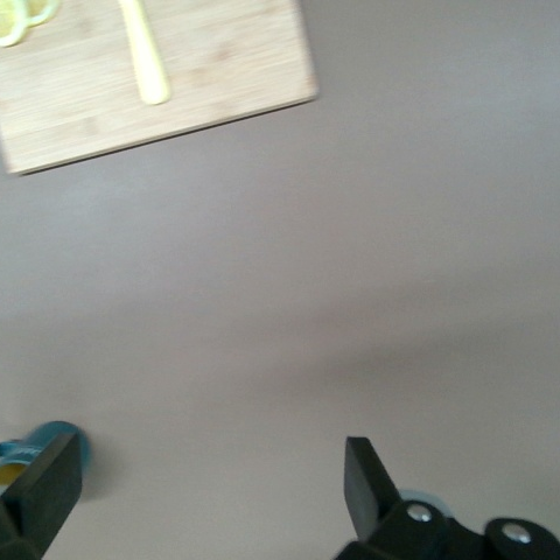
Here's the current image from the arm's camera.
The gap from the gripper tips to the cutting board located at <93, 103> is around 16.5 inches.
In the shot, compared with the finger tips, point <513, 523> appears lower.
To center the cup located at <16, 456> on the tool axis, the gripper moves 8.9 inches to the left and 6.1 inches down.
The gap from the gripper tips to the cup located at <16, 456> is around 15.5 inches.
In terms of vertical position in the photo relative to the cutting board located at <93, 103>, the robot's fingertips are further down.
